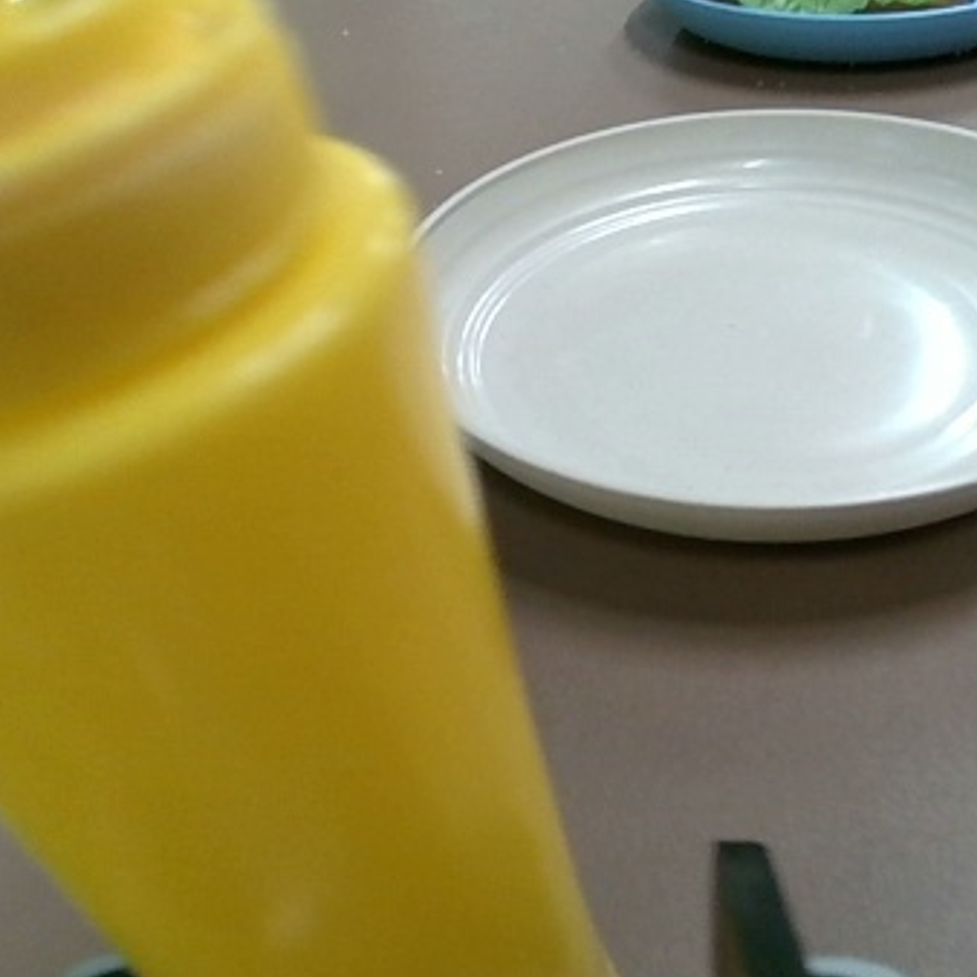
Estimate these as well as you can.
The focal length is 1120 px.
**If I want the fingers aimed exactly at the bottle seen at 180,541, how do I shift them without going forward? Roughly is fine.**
Left by 15mm / up by 67mm.

